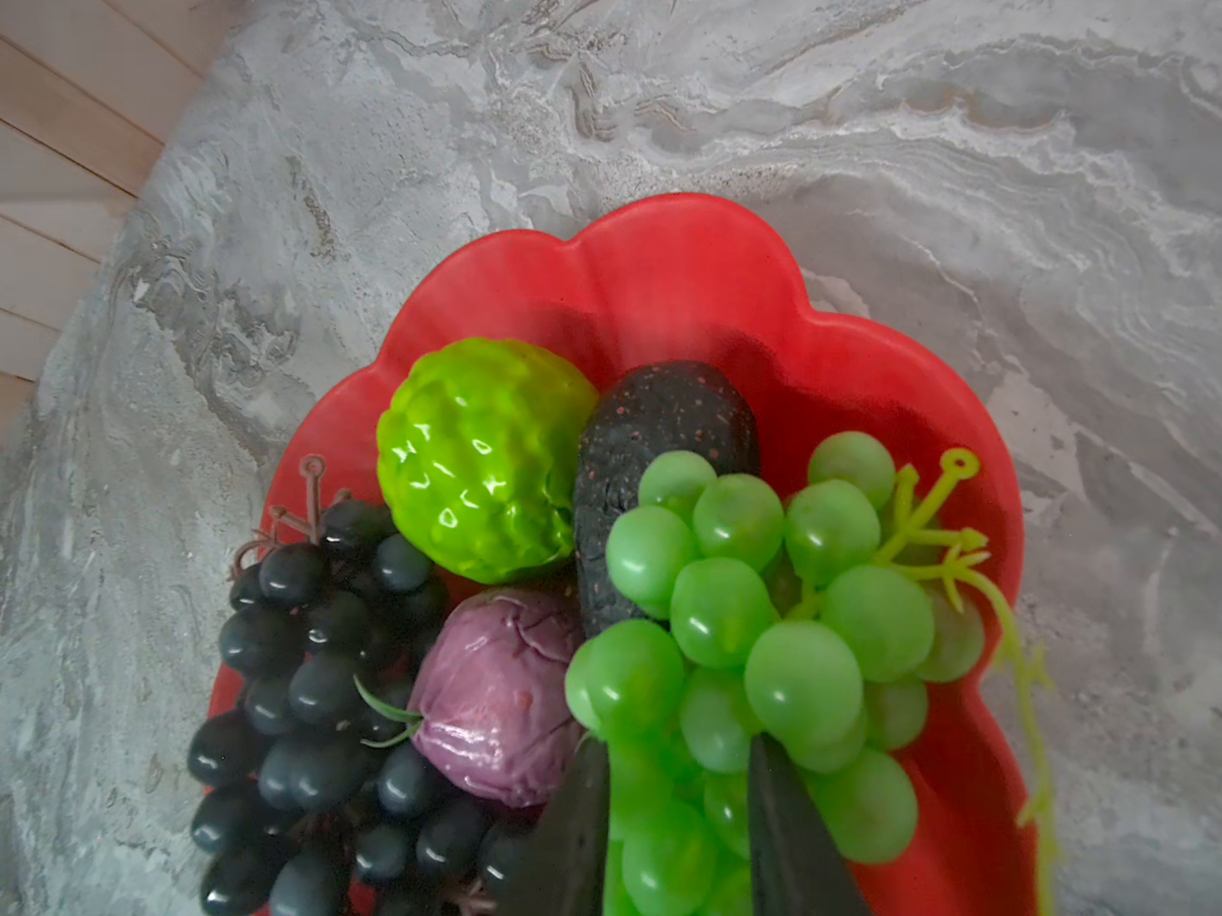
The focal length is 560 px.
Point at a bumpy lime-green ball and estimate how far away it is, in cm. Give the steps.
Position in the image: (491, 407)
Edge pixels: (461, 574), (498, 341)
Span in pixels = √((498 - 461)² + (574 - 341)²) = 236 px
True span ≈ 6.6 cm
Depth = focal length × true span / span in pixels = 560 × 6.6 / 236 = 15.7 cm
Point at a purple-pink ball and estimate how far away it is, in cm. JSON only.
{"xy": [496, 734], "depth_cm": 14.4}
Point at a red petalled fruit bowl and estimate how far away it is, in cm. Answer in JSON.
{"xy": [674, 279], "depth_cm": 17.7}
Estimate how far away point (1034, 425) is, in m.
0.161
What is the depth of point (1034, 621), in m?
0.149
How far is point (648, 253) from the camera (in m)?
0.178
